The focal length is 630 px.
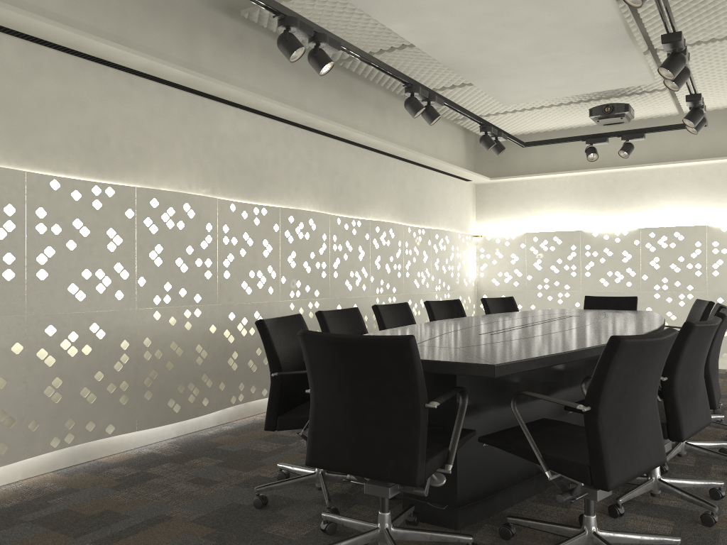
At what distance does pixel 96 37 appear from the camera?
2.91 meters

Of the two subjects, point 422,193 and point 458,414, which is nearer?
point 458,414

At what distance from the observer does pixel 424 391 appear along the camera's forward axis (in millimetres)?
1875

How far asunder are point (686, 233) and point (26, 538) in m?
6.06

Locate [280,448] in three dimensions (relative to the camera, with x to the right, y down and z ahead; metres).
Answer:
(-0.44, 0.95, 3.38)

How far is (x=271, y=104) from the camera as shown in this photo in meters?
4.00

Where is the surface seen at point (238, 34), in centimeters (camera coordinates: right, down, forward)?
(-82, -155, 411)

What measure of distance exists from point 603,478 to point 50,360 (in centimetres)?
250

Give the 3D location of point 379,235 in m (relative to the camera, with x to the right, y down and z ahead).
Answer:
(0.14, -0.32, 5.48)

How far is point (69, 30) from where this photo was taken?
9.18 ft

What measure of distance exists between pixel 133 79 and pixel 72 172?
0.66 m

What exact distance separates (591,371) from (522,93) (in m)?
1.98

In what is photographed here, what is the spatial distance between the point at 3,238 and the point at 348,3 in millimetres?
2223

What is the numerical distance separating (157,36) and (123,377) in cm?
190

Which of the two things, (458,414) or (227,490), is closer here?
(458,414)

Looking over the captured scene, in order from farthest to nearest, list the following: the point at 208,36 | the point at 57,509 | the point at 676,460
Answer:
the point at 208,36
the point at 676,460
the point at 57,509

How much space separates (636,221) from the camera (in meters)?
6.59

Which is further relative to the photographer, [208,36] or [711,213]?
[711,213]

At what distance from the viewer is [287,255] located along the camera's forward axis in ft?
14.5

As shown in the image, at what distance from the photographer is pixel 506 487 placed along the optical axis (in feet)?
8.22

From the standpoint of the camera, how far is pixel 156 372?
353cm

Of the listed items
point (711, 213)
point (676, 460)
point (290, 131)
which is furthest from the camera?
point (711, 213)

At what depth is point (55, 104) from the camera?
3.03 m
